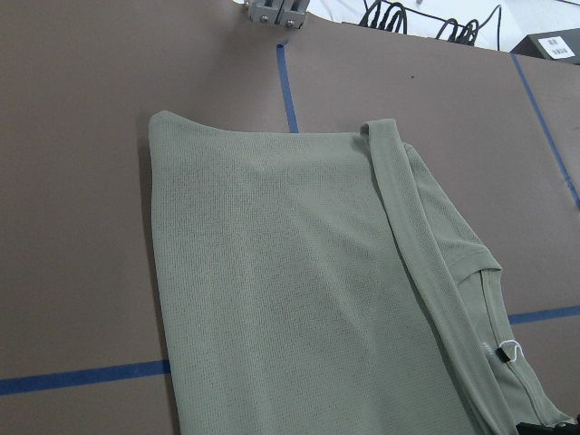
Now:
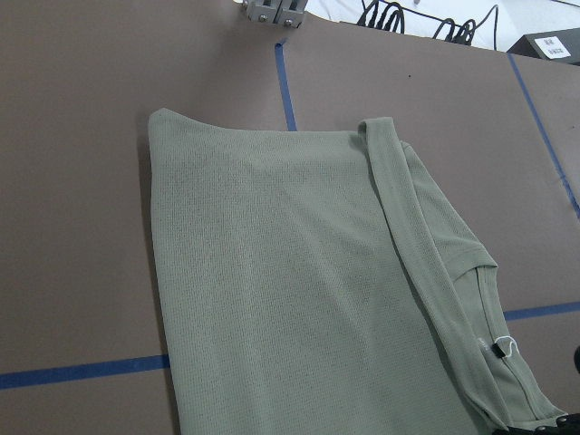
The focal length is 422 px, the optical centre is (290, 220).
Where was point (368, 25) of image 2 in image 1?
[370, 26]
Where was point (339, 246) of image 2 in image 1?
[341, 249]
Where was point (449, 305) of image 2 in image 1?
[453, 309]
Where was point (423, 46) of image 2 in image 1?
[426, 47]
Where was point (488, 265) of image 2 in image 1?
[492, 269]
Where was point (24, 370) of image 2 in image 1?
[23, 376]
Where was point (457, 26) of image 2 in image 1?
[460, 26]
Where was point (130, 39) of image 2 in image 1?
[130, 40]
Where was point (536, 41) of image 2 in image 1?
[540, 41]
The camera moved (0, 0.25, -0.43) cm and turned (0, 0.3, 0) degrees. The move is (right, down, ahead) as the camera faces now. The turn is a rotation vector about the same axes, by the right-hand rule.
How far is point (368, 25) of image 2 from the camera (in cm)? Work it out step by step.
In image 1: (370, 26)
Lens distortion: small
With the camera's turn undone = (370, 26) rotated by (0, -0.3, 0) degrees = (368, 26)
Parallax in y = 26 - 25 = 1 px, too small to triangulate
Estimated depth: about 67.0 cm
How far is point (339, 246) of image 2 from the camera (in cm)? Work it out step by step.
In image 1: (341, 249)
Lens distortion: small
With the camera's turn undone = (341, 249) rotated by (0, -0.3, 0) degrees = (339, 249)
Parallax in y = 249 - 246 = 3 px, too small to triangulate
Estimated depth: about 41.0 cm
